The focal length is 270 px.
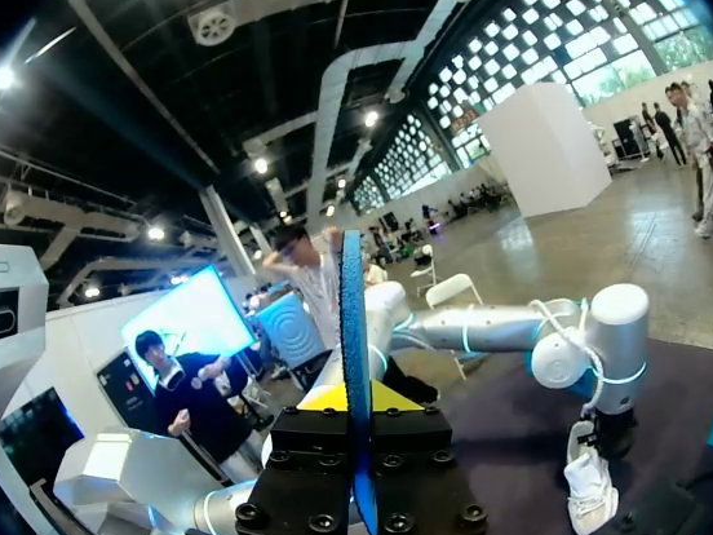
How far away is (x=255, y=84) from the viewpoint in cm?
412.3

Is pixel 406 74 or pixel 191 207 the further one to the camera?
pixel 191 207

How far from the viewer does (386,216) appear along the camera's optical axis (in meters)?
7.59

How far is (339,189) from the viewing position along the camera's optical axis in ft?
25.68

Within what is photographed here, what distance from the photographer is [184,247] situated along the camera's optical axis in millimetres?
6504

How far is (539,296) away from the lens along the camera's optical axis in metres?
2.58

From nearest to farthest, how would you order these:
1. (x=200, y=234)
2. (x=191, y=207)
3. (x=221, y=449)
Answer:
(x=221, y=449), (x=191, y=207), (x=200, y=234)

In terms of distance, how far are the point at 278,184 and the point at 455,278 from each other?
21.796 feet

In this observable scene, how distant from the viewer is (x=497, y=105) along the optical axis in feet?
15.34

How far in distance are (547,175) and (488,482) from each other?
6071 mm

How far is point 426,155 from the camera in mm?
7366

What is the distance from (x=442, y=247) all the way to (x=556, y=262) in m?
3.67

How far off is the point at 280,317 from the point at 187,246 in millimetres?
5197

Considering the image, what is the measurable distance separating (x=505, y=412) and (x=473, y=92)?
730.7 cm

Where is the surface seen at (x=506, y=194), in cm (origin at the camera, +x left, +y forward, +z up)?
(-422.1, 665.7, 211.5)

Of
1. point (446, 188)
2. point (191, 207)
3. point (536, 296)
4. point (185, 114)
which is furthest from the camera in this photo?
point (446, 188)

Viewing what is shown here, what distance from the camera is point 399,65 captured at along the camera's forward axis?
5107mm

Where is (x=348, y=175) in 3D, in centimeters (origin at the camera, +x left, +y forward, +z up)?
(25.8, 782.3, 276.8)

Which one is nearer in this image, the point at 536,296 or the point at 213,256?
the point at 536,296

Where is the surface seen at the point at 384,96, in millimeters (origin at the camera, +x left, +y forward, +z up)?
(-711, 6246, 4611)

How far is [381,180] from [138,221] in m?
6.91

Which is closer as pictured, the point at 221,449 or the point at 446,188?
the point at 221,449

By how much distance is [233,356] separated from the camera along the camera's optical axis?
1806mm
